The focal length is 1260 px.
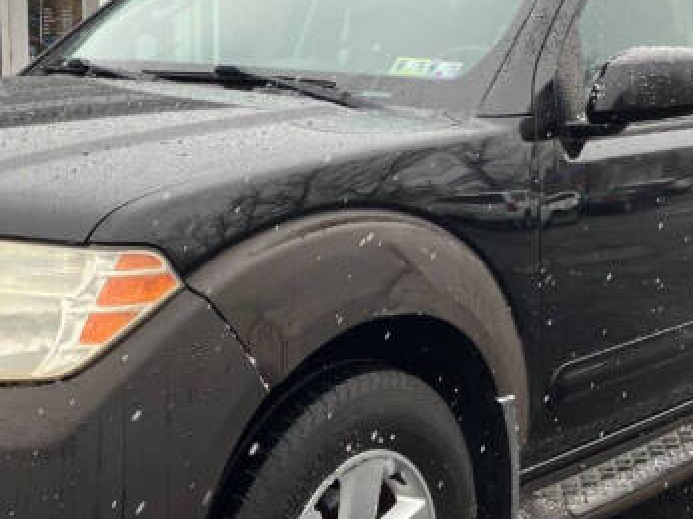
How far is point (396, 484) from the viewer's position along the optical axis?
246 centimetres

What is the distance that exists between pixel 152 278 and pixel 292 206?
336 millimetres

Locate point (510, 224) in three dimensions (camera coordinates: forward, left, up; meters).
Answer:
(2.68, -0.34, 0.07)

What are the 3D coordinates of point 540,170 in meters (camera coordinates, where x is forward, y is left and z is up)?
(2.75, -0.42, 0.19)

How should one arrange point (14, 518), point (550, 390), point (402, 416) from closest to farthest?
point (14, 518) → point (402, 416) → point (550, 390)

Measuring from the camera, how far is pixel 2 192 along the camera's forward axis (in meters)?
2.02

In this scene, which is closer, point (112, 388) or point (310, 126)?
point (112, 388)

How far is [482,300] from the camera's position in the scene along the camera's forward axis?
256 cm

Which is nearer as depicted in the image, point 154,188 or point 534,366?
point 154,188

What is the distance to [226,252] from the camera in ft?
6.82

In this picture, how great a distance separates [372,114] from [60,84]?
0.90 metres

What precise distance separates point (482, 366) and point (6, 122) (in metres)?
1.09

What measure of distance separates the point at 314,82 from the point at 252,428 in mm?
1049

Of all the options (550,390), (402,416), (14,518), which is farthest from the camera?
(550,390)

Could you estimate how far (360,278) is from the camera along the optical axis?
2.26m

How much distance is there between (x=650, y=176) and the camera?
3.06 m

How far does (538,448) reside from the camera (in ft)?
9.49

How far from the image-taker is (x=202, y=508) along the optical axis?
200 cm

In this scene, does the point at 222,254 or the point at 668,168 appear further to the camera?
the point at 668,168

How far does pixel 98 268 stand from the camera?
1.94m

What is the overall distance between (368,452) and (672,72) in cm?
112

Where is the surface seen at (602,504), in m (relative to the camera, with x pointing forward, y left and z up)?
(2.93, -0.58, -0.55)

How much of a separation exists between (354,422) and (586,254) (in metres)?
0.86
